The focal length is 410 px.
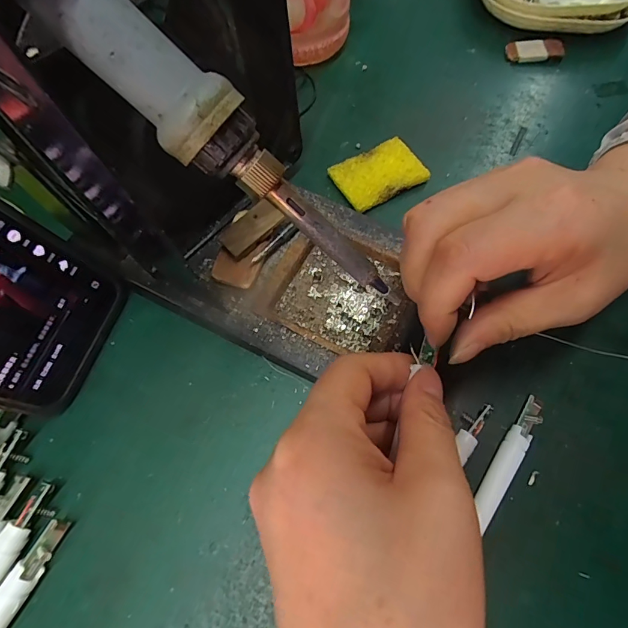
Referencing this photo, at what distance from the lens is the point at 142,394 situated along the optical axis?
0.227 m

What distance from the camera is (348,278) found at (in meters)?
0.235

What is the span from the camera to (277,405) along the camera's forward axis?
0.713 feet

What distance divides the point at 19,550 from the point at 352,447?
16.8 centimetres

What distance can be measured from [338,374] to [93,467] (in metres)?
0.143

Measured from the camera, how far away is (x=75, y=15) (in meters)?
0.090

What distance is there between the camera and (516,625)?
0.565ft

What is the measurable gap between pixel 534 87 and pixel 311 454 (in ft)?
1.044

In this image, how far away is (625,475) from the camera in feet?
0.615

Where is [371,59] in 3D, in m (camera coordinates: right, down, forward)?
(0.048, -0.200, 0.307)

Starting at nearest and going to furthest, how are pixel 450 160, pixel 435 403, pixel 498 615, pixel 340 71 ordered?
pixel 435 403 → pixel 498 615 → pixel 450 160 → pixel 340 71

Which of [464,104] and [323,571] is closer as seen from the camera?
[323,571]

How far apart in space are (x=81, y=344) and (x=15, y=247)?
0.056 metres

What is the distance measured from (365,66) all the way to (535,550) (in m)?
0.330

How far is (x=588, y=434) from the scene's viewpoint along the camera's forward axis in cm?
19.8

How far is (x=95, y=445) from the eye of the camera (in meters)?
0.219

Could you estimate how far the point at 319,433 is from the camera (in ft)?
0.411

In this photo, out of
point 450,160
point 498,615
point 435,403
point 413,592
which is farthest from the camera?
point 450,160

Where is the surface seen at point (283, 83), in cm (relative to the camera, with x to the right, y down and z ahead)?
(-1.4, -12.1, 21.2)

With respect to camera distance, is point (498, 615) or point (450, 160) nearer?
point (498, 615)

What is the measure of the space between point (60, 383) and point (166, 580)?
0.105 metres

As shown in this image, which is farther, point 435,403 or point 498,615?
point 498,615

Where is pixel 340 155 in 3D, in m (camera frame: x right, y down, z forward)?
(0.021, -0.110, 0.274)
